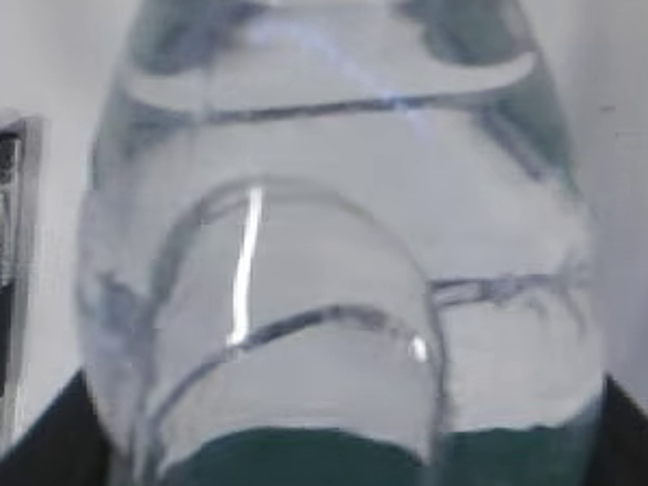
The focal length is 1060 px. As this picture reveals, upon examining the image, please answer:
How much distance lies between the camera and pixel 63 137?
26.1cm

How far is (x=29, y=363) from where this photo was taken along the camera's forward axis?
288 mm

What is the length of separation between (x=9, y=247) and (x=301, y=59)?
9.4 centimetres

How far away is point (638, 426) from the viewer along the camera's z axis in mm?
95

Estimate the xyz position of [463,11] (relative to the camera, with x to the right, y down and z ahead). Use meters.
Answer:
(0.031, -0.051, 0.228)

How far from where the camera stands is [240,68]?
24.3 cm

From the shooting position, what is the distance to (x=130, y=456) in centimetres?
9.6

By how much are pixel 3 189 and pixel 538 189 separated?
133 mm

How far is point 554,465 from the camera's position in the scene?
0.10m

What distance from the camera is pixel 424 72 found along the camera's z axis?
0.23m

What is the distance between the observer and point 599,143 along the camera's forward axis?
0.748 feet

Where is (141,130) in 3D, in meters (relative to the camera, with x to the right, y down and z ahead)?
(-0.044, -0.027, 0.253)

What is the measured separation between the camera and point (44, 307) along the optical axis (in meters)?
0.28

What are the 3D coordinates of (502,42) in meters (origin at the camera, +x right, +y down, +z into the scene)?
(0.039, -0.044, 0.227)
